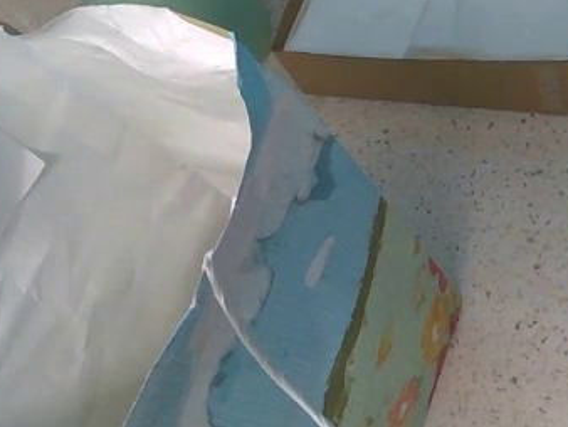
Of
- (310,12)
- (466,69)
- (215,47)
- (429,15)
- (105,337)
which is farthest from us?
(310,12)

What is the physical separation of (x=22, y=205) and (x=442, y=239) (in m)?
0.25

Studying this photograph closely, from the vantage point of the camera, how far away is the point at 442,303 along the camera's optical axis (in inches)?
14.19

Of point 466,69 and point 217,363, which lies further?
point 466,69

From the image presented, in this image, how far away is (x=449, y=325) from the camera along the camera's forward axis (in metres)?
0.38

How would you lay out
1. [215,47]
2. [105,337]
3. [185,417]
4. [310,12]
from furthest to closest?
1. [310,12]
2. [105,337]
3. [215,47]
4. [185,417]

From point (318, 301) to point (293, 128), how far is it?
0.06 meters

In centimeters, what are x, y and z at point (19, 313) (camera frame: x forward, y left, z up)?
(28.2, 11.5, -4.4)

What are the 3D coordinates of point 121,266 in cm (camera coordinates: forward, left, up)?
(32.3, 8.0, -2.6)

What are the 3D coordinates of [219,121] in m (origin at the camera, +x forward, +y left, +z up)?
(0.274, 0.027, 0.038)

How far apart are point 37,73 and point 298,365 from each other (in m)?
0.15

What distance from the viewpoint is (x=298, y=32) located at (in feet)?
1.57

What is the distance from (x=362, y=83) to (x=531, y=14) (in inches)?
4.63

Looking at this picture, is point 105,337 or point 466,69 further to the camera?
point 466,69

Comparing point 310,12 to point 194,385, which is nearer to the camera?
point 194,385

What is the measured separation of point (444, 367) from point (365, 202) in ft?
0.56

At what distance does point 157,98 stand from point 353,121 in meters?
0.24

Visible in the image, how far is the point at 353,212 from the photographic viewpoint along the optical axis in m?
0.25

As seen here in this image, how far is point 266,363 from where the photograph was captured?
7.70 inches

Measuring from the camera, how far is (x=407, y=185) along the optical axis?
17.48 inches

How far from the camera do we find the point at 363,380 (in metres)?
0.28

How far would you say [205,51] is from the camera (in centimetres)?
20.6

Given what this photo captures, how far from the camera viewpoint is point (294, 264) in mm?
214
